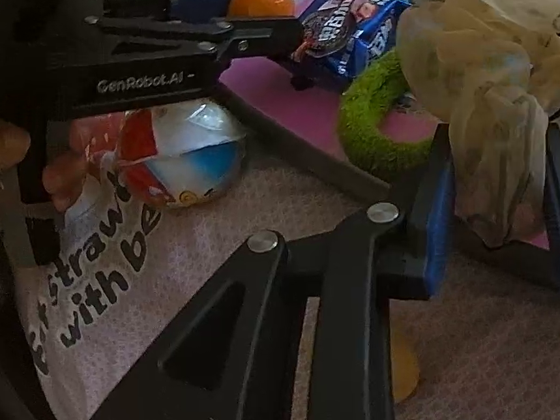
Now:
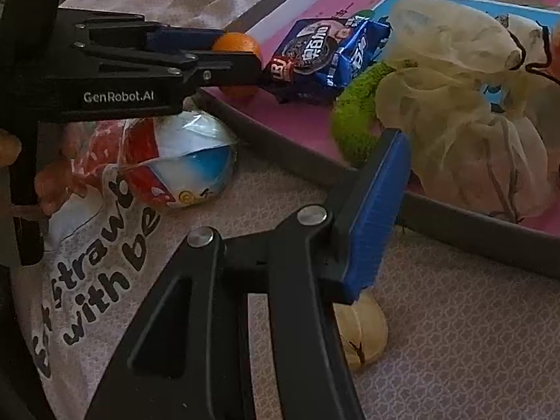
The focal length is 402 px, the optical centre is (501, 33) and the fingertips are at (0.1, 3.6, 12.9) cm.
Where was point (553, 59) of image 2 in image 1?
out of view
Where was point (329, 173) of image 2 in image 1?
[347, 176]
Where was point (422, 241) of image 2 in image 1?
[459, 260]
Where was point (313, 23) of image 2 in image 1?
out of view
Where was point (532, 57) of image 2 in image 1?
out of view
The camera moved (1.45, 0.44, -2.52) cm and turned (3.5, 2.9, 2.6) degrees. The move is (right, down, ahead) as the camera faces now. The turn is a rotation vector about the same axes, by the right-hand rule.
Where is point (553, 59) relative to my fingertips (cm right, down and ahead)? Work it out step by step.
In image 1: out of view, so can't triangulate
Depth ≈ 17.8 cm
Right of the camera = (x - centre x) × depth / focal length = (553 - 501) × 17.8 / 402 = 2.3 cm
Down from the camera = (y - centre y) × depth / focal length = (59 - 33) × 17.8 / 402 = 1.2 cm
Offset = (right, down, depth) - fingertips = (2.3, 1.2, 17.8) - (0.1, 3.6, 12.9) = (2.2, -2.4, 4.9) cm
Would closing now pinch that exact spot? no
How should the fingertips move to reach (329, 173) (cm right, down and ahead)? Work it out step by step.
In image 1: (347, 176)
Lens distortion: significant, but it mostly cancels in the depth
With the camera's turn undone = (347, 176) rotated by (-3.5, -2.9, -2.6) degrees = (327, 215)
Parallax in y = 215 - 173 = 42 px
Pixels from centre = 215 - 33 = 182 px
Depth = (focal length × move down - pixels from centre × move ahead) / parallax = (402 × 0.44 - 182 × (-2.52)) / 42 = (176.88 - (-458.64)) / 42 = 635.52 / 42 = 15.1 cm
Right of the camera ≈ -7.3 cm
Down from the camera ≈ 5.9 cm
Offset = (right, down, depth) - fingertips = (-7.3, 5.9, 15.1) - (0.1, 3.6, 12.9) = (-7.4, 2.3, 2.2) cm
Would closing now pinch that exact spot? no
